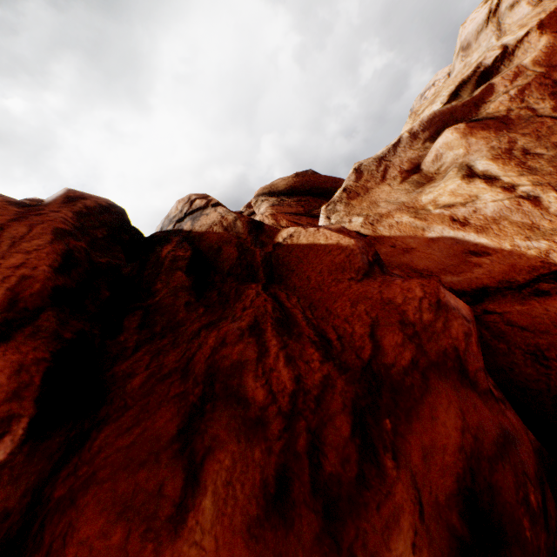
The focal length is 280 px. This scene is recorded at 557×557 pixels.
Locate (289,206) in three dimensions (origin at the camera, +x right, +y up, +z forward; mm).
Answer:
(596, 3936, 15266)

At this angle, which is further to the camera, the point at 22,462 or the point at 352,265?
the point at 352,265

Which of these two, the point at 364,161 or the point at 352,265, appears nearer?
the point at 352,265

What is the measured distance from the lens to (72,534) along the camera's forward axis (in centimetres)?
162

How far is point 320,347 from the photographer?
339cm

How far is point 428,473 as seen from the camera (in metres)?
2.77

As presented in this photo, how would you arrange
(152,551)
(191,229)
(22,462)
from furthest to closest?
(191,229)
(22,462)
(152,551)

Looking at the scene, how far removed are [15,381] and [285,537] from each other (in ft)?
8.75

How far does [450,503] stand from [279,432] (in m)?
1.84

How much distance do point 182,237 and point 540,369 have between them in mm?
7480

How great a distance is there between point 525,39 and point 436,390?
10640 mm

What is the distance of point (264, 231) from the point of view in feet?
21.8

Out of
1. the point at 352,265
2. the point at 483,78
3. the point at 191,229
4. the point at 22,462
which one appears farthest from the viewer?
the point at 483,78

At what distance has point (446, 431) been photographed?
2943 mm

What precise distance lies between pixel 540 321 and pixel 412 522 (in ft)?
16.6

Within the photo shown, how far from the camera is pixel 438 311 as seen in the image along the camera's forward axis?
153 inches

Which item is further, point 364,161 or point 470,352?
point 364,161

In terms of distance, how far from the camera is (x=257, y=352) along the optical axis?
320cm

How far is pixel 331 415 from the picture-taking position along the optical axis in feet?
8.97

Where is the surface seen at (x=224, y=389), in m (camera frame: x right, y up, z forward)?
(-0.55, -1.13, 2.83)

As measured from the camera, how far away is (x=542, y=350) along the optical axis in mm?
5078

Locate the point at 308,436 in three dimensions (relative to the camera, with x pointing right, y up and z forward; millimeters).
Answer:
(282, -1481, 2611)

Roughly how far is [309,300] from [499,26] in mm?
11192
